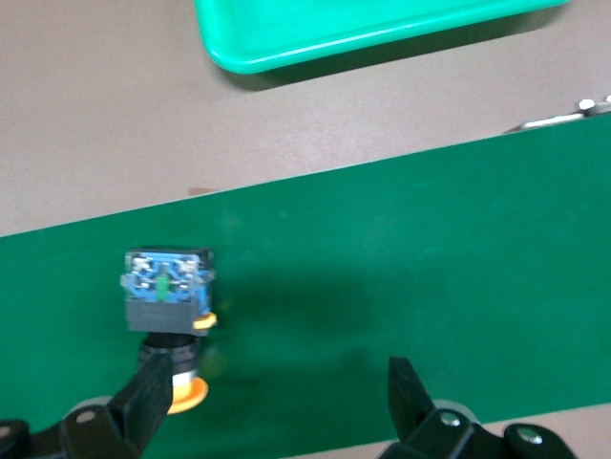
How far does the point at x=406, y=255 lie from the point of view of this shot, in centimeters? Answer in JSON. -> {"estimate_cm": 19.2}
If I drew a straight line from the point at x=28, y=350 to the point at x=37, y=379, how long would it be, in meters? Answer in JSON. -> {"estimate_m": 0.017}
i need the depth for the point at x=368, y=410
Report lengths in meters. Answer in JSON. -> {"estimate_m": 0.196}
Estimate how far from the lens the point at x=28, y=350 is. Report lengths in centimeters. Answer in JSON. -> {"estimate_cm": 20.3}
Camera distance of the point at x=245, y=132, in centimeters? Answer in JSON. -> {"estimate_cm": 26.5}
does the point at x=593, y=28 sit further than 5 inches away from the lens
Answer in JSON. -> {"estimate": true}
